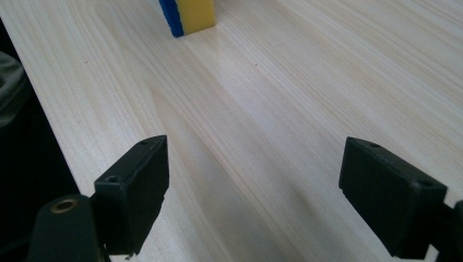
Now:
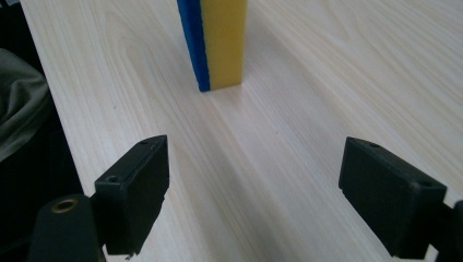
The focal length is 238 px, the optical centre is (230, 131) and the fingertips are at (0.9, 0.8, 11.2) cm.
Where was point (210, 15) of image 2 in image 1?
out of view
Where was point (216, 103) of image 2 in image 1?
[191, 45]
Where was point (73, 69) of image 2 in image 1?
[40, 31]
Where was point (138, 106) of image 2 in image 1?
[110, 57]
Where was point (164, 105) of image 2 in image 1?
[137, 54]
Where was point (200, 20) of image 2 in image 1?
out of view
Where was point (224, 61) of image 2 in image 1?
out of view
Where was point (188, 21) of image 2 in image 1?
out of view
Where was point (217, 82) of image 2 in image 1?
[191, 27]
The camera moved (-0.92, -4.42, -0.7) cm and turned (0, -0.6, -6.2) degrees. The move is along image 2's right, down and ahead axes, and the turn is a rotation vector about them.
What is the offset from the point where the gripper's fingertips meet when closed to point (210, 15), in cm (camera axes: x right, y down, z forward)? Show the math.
Same point in image 1: out of view, so can't triangulate
Estimated depth ≈ 12.7 cm
Right of the camera = (x − centre x) × depth ÷ focal length = (210 − 230) × 12.7 ÷ 238 = -1.1 cm
Down from the camera = (y − centre y) × depth ÷ focal length = (15 − 131) × 12.7 ÷ 238 = -6.2 cm
From the fingertips = (right, down, depth) − fingertips = (-1.1, -6.2, 12.7) − (0.9, 0.8, 11.2) = (-2.0, -7.0, 1.5) cm
Would the fingertips close on that exact spot? no
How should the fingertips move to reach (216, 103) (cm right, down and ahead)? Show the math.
Same point in image 1: (191, 45)
Lens distortion: small
With the camera's turn undone = (191, 45) rotated by (0, 0.6, 6.2) degrees = (203, 42)
Parallax in y = 42 − 103 = -61 px
Pixels from centre = 42 − 131 = -89 px
Depth = (focal length × move down − pixels from centre × move ahead) ÷ parallax = (238 × (-4.42) − (-89) × (-0.7)) ÷ (-61) = (-1051.96 − 62.3) ÷ (-61) = -1114.26 ÷ (-61) = 18.3 cm
Right of the camera = (x − centre x) × depth ÷ focal length = (216 − 230) × 18.3 ÷ 238 = -1.1 cm
Down from the camera = (y − centre y) × depth ÷ focal length = (103 − 131) × 18.3 ÷ 238 = -2.2 cm
From the fingertips = (right, down, depth) − fingertips = (-1.1, -2.2, 18.3) − (0.9, 0.8, 11.2) = (-2.0, -3.0, 7.1) cm
Would the fingertips close on that exact spot? no
